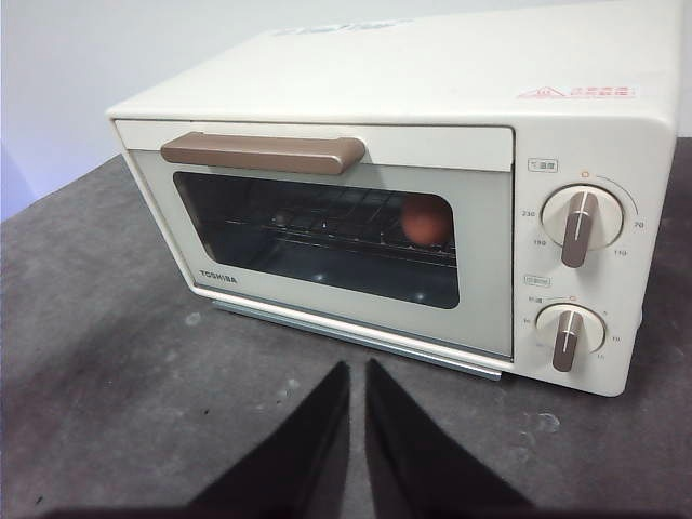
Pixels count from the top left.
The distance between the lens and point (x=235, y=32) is 76.7 centimetres.
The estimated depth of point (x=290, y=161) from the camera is 26.8 centimetres.
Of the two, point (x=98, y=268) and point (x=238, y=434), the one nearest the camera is point (x=238, y=434).
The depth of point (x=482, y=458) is 30.8 centimetres.
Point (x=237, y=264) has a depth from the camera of 42.0 centimetres.
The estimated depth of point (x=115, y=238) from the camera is 63.6 centimetres.
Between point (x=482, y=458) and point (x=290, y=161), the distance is 21.7 centimetres.
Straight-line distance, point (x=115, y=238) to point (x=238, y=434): 39.2 centimetres.
